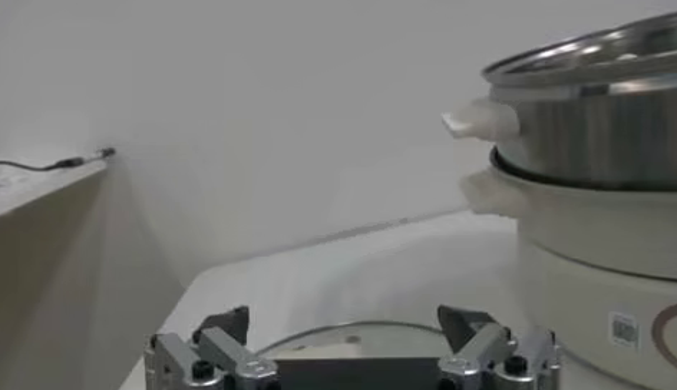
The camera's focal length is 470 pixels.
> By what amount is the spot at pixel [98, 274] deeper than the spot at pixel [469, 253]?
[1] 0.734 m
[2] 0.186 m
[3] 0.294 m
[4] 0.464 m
2
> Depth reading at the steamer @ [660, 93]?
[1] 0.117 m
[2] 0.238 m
2
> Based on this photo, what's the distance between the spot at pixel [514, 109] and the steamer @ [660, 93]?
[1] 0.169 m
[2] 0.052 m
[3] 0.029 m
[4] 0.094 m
4
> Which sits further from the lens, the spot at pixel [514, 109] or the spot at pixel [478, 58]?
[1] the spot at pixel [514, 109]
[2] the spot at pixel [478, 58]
2
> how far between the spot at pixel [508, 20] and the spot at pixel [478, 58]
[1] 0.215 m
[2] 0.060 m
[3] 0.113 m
2
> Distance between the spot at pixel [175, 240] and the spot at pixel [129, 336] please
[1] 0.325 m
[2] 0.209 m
2
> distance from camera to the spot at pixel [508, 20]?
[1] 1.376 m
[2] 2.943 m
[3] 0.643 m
3
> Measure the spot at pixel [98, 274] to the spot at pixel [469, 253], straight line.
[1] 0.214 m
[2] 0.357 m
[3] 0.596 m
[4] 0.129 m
3
